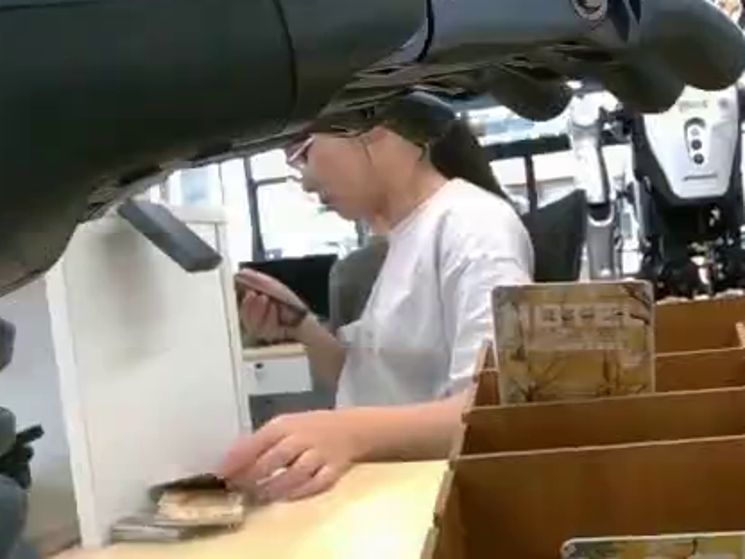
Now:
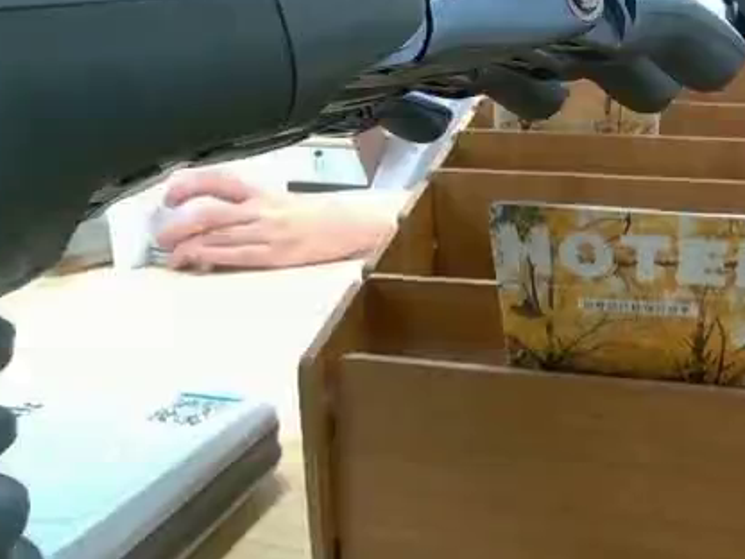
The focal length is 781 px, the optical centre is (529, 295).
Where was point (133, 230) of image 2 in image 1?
[101, 501]
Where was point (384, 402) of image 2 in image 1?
out of view
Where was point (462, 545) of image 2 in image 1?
out of view
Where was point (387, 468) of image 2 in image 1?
out of view
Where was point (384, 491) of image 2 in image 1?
out of view
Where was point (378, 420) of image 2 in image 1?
out of view
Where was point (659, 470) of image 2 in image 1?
out of view
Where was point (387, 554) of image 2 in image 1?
out of view
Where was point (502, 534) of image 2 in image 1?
out of view
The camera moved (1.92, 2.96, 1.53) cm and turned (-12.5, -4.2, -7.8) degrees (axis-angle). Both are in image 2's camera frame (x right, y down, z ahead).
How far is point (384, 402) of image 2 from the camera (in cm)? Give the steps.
In image 1: out of view, so can't triangulate
Depth ~ 15.6 cm
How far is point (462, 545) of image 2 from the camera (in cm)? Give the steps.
In image 1: out of view, so can't triangulate
Depth ~ 15.9 cm
